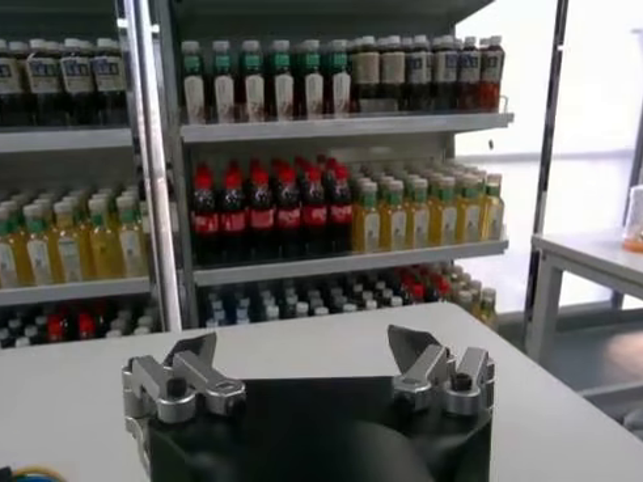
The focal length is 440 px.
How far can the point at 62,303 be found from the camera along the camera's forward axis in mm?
1172

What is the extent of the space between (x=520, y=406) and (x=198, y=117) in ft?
2.956

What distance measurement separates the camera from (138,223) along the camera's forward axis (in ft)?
3.423

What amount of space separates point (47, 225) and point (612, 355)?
7.555ft

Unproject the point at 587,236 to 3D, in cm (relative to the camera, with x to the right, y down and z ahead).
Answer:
(64.0, -1.1, 108.4)

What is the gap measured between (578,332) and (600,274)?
156.3cm

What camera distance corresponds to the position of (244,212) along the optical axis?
1095mm

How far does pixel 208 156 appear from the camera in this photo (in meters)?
1.352

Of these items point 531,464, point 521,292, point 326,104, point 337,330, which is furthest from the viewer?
point 521,292

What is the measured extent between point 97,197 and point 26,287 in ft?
0.890

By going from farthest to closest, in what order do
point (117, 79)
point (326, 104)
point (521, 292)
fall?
1. point (521, 292)
2. point (326, 104)
3. point (117, 79)

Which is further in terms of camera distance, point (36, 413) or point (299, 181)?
point (299, 181)

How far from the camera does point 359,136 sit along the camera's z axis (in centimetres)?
146.8

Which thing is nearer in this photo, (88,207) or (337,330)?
(337,330)

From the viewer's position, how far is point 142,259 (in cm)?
104.6

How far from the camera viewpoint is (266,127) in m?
1.052

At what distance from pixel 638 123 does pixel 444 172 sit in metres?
1.306

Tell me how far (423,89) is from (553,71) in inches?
12.08

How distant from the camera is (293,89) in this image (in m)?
1.106

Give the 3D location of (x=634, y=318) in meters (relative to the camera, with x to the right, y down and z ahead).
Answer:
(1.632, 0.407, 2.354)

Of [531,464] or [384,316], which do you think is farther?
[384,316]

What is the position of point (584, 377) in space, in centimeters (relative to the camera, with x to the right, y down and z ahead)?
(109.9, 57.3, 187.1)

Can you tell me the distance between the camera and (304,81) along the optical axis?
1.090 metres
